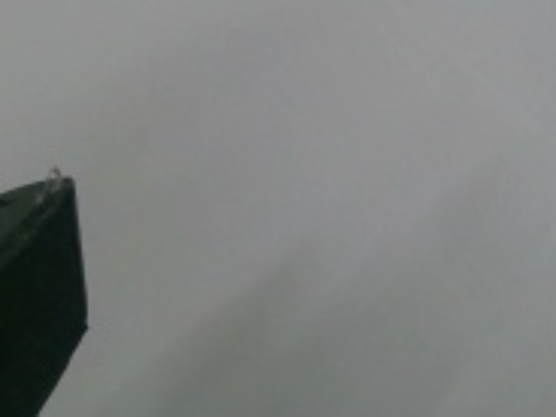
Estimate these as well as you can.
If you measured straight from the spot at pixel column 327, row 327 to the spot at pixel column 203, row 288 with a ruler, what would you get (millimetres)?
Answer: 28mm.
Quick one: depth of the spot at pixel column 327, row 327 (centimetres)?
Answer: 13.6cm.
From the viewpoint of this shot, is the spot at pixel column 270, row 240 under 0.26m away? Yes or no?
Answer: Yes.
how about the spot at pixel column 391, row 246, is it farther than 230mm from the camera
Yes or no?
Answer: No.
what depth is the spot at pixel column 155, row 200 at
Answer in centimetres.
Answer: 15.3cm.
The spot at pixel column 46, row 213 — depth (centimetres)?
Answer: 9.0cm.
